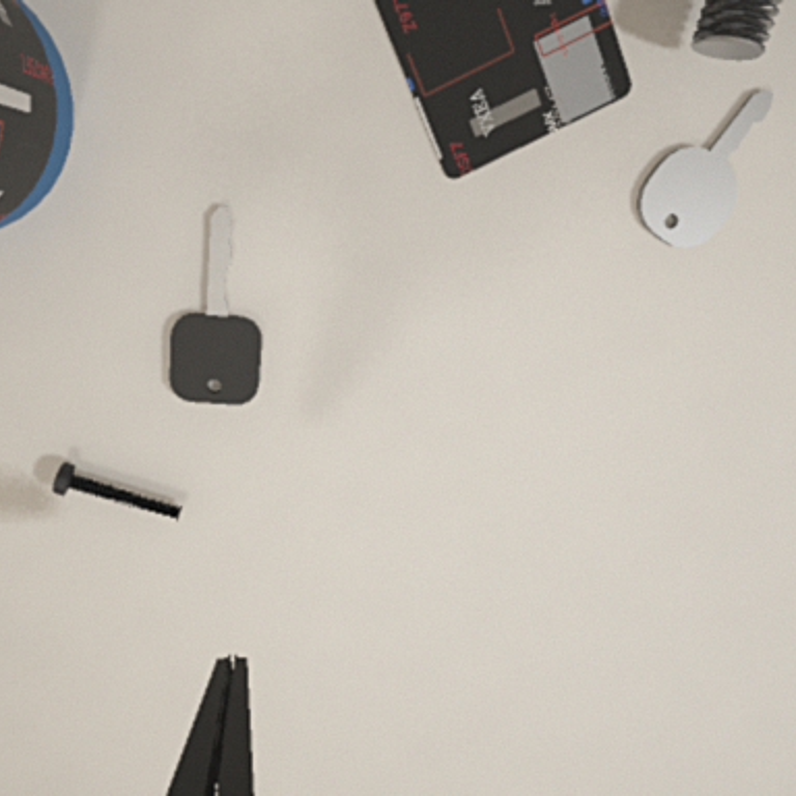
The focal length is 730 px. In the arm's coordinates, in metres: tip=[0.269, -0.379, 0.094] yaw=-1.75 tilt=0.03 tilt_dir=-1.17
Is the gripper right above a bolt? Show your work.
Bolt: pixel (108, 492)
Spot straight below the gripper: (248, 532)
Offset right in the picture ~ -0.040 m
Offset up in the picture ~ 0.017 m
Picture right, in the arm's axes = (cos(yaw), sin(yaw)) = (cos(-1.75), sin(-1.75)) = (-0.178, -0.984)
Picture up, in the arm's axes = (-sin(yaw), cos(yaw)) = (0.984, -0.178)
Move = offset right * picture right + offset up * picture up = -0.040 * (-0.178, -0.984) + 0.017 * (0.984, -0.178) = (0.024, 0.036) m
Target = tip + move = (0.269, -0.379) + (0.024, 0.036) = (0.293, -0.343) m
Distance to move = sqrt(0.024**2 + 0.036**2) = 0.043 m
Lined up (within 0.02 m)? 0.043 >= 0.02, so no
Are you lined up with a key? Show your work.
Key: pixel (216, 336)
Spot straight below the gripper: (248, 532)
Offset right in the picture ~ -0.007 m
Offset up in the picture ~ 0.062 m
Picture right, in the arm's axes = (cos(yaw), sin(yaw)) = (cos(-1.75), sin(-1.75)) = (-0.178, -0.984)
Picture up, in the arm's axes = (-sin(yaw), cos(yaw)) = (0.984, -0.178)
Move = offset right * picture right + offset up * picture up = -0.007 * (-0.178, -0.984) + 0.062 * (0.984, -0.178) = (0.062, -0.004) m
Target = tip + move = (0.269, -0.379) + (0.062, -0.004) = (0.331, -0.383) m
Distance to move = sqrt(0.062**2 + (-0.004)**2) = 0.062 m
Lined up (within 0.02 m)? 0.062 >= 0.02, so no
